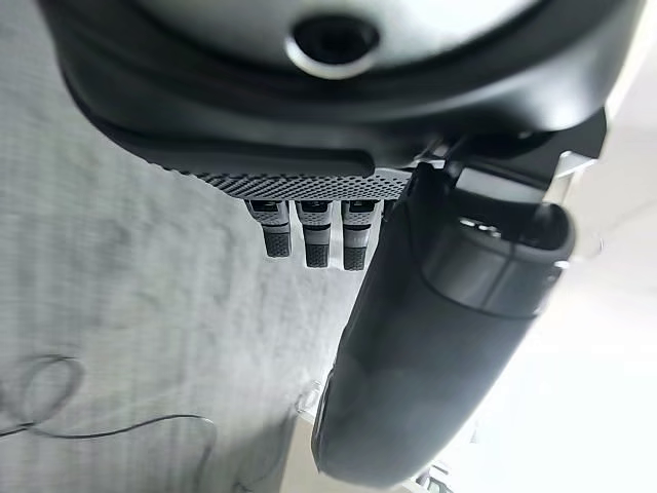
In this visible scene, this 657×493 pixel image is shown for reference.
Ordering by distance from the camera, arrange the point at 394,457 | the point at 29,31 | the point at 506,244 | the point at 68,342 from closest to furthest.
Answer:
the point at 506,244 < the point at 394,457 < the point at 29,31 < the point at 68,342

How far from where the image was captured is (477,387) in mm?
68

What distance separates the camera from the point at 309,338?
4.428ft

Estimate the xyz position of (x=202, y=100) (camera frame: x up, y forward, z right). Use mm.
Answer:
(27, 53, -24)

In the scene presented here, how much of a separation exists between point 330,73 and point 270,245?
0.464 ft

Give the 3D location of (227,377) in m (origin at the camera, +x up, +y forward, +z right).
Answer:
(-0.375, 0.982, -0.364)

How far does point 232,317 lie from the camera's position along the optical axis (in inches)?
36.24

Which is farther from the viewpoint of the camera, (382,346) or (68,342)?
(68,342)

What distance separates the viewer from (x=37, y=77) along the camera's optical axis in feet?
1.416

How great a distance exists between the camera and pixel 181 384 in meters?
0.836

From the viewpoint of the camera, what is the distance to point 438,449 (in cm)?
7.8

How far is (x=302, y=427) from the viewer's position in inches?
52.23

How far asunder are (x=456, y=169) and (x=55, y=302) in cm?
72.1

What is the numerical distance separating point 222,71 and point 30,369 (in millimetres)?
755

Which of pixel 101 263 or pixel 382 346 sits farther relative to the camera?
pixel 101 263

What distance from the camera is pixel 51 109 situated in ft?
1.499

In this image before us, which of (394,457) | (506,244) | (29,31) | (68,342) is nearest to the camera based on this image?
(506,244)

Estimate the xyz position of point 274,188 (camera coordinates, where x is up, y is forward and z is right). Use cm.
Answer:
(2.2, 9.6, -2.1)

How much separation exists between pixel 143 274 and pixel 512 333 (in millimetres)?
753

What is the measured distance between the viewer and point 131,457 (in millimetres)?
771

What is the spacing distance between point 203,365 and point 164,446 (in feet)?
0.764

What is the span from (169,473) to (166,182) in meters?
0.831
